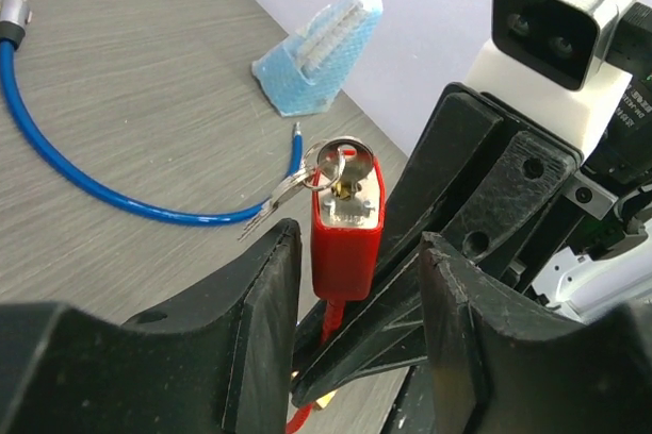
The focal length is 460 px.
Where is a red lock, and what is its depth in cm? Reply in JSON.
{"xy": [347, 215], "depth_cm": 12.1}
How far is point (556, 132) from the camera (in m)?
0.178
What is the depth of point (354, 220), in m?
0.121
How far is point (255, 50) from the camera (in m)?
0.769
